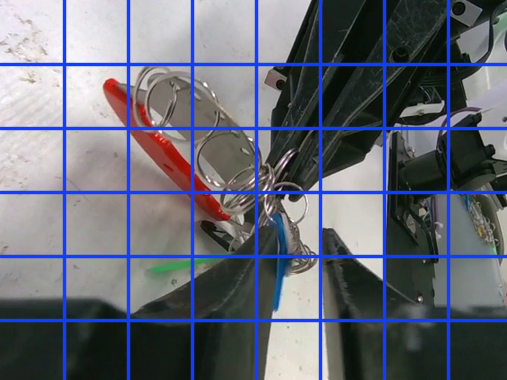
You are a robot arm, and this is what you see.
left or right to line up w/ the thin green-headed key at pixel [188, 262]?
Left

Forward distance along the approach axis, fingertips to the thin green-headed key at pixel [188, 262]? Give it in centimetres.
2.6 centimetres

